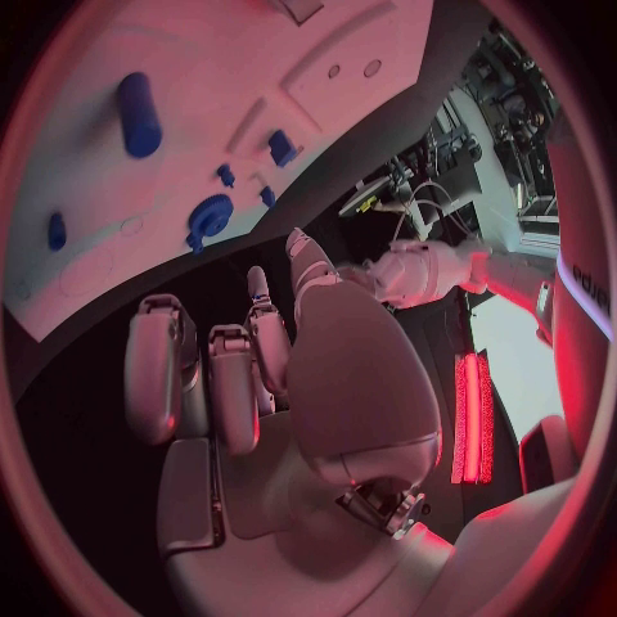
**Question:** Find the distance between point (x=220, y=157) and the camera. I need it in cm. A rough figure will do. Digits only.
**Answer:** 13

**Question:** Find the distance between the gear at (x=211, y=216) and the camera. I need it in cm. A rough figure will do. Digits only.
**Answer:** 18

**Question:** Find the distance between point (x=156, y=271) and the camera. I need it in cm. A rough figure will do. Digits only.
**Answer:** 20

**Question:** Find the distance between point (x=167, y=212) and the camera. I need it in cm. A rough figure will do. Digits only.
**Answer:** 13

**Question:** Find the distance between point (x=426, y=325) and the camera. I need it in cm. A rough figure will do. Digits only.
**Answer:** 207

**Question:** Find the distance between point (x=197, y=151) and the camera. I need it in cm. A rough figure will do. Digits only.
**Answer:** 10

